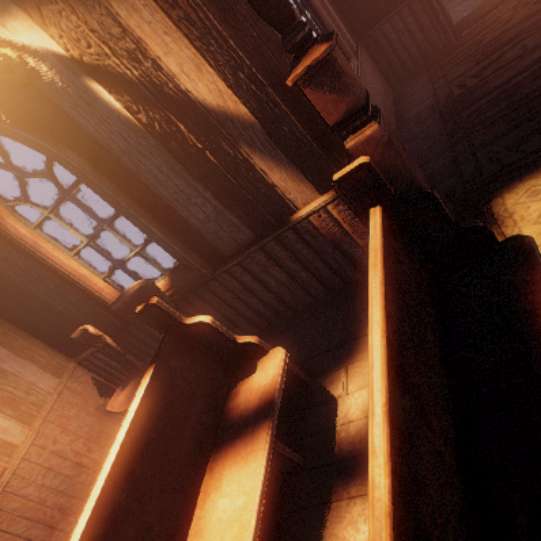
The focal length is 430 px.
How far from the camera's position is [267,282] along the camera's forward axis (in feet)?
13.2

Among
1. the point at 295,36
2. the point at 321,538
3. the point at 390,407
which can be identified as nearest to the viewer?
the point at 390,407

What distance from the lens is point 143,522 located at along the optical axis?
232cm

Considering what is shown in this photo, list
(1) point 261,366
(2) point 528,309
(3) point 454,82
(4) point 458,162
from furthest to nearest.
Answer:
(3) point 454,82 → (4) point 458,162 → (1) point 261,366 → (2) point 528,309

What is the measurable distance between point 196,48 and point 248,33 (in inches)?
16.9

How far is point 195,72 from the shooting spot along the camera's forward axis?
2.98 metres

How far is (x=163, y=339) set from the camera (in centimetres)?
301

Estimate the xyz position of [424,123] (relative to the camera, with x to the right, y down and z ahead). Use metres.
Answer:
(1.83, -1.71, 5.03)

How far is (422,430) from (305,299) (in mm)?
2715

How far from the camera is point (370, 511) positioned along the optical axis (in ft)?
3.57

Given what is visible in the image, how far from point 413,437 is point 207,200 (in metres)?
2.70

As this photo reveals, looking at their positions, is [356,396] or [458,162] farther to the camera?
[458,162]

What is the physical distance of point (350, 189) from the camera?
2185mm

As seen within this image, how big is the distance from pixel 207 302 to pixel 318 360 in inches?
53.7

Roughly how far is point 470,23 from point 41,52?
546 centimetres

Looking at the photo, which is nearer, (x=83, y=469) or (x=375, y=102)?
(x=83, y=469)

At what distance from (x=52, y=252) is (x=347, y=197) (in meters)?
3.09

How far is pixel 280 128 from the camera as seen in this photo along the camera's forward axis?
10.2 feet

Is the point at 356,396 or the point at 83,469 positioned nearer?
the point at 356,396

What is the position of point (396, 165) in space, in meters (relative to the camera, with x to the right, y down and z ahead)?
(0.93, -0.76, 3.13)

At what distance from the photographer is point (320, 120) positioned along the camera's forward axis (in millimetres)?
3453

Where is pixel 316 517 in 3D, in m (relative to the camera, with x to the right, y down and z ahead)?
(0.28, 1.50, 2.52)

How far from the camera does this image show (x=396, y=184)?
10.6 ft
